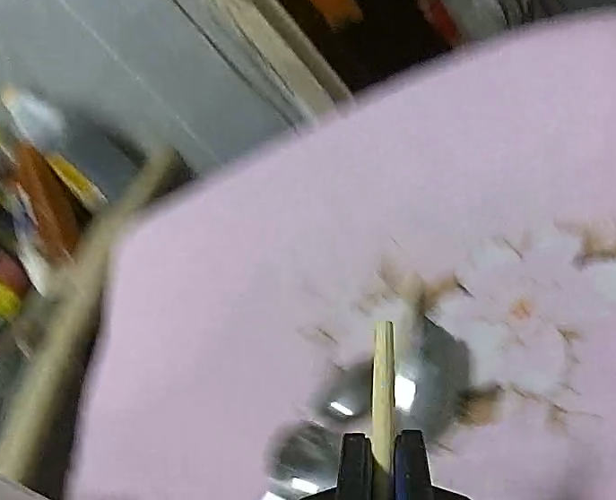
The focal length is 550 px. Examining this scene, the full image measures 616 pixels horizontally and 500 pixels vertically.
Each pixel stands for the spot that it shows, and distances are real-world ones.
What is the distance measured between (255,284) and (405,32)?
47.89 inches

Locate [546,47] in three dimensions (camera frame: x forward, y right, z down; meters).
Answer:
(0.329, 0.155, -0.140)

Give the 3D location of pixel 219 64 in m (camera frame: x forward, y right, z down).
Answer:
(0.717, -0.124, -0.253)

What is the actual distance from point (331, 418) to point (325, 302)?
0.275 ft

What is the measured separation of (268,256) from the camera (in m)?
0.401

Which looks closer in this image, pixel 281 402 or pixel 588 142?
pixel 588 142

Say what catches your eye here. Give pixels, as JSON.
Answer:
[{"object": "wooden chopstick", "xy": [384, 386]}]

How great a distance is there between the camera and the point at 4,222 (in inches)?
35.02

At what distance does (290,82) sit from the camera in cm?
72.7

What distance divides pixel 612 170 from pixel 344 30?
1284mm

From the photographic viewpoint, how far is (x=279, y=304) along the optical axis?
360 mm

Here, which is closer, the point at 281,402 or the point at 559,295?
the point at 559,295

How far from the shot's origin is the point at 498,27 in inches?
55.54

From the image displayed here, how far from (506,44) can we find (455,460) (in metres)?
0.291

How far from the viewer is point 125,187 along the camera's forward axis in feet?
2.613

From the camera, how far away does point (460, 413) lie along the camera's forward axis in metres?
0.218

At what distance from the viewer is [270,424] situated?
0.959 feet
